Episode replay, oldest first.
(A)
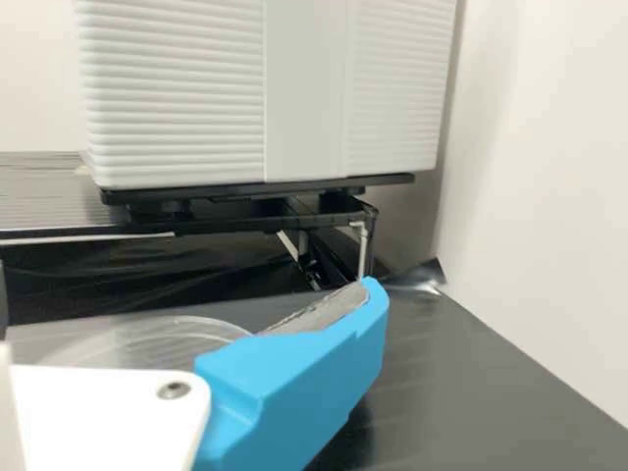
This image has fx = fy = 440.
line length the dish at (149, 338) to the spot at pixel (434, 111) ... 34.1 cm.
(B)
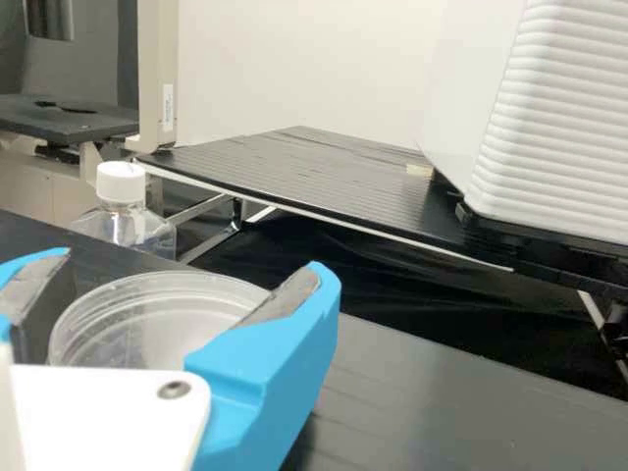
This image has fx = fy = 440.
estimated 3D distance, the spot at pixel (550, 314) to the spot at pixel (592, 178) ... 41.5 cm.
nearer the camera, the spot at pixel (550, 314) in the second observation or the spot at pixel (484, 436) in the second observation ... The spot at pixel (484, 436) in the second observation.
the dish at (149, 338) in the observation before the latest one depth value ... 19.9 cm.
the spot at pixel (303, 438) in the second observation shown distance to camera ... 15.8 cm.
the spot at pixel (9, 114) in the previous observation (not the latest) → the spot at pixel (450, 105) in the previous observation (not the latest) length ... 87.9 cm.
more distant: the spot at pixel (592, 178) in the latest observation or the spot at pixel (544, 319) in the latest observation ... The spot at pixel (544, 319) in the latest observation.
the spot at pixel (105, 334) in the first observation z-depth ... 20.5 cm.
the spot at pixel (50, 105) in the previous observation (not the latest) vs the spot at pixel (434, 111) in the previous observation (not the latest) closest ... The spot at pixel (434, 111) in the previous observation (not the latest).
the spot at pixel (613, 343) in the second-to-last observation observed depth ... 31.4 cm.
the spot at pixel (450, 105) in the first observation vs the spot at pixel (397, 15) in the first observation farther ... The spot at pixel (450, 105) in the first observation.
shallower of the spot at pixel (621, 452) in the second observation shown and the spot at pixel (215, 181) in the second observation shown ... The spot at pixel (621, 452) in the second observation shown.
